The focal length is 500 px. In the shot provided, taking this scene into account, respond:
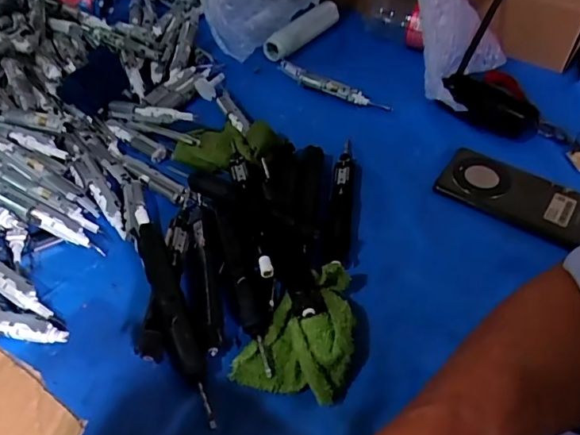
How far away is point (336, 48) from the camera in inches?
27.25

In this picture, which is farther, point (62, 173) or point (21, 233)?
point (62, 173)

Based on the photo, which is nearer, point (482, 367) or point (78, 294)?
point (482, 367)

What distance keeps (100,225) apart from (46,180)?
6.7 cm

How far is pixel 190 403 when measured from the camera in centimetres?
34.3

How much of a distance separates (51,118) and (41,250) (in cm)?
14.4

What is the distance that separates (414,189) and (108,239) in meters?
0.295

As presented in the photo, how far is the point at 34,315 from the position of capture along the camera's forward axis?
386 mm

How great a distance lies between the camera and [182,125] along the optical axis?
52.4 centimetres

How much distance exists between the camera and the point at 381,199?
1.582 feet

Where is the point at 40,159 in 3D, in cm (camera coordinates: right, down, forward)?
(-24.2, -5.6, 48.0)

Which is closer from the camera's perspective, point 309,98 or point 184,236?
point 184,236

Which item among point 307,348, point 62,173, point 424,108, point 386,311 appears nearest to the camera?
point 307,348

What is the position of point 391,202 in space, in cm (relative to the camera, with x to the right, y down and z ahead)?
(9.8, -1.4, 48.0)

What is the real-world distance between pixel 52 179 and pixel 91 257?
0.294ft

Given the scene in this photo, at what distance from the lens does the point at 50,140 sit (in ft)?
1.591

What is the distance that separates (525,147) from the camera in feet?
1.730

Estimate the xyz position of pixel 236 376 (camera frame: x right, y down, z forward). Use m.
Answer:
(-0.039, 0.114, 0.357)

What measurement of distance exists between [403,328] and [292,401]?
0.342 feet

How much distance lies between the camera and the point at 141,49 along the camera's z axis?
0.620 metres

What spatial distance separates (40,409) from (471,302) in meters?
0.325

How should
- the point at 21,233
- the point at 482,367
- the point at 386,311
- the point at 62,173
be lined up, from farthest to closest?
the point at 62,173 > the point at 21,233 > the point at 386,311 > the point at 482,367

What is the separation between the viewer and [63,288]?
0.415m
